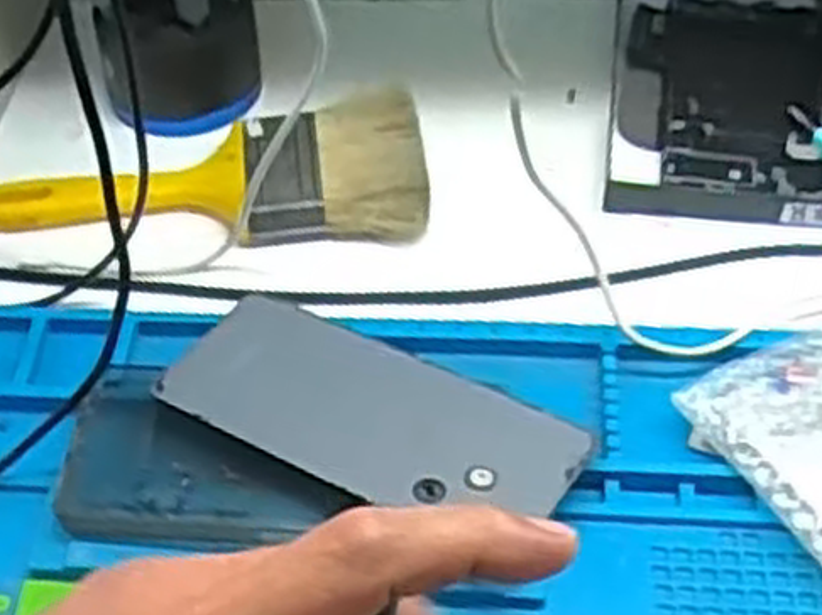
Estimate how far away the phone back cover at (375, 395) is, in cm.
47.8
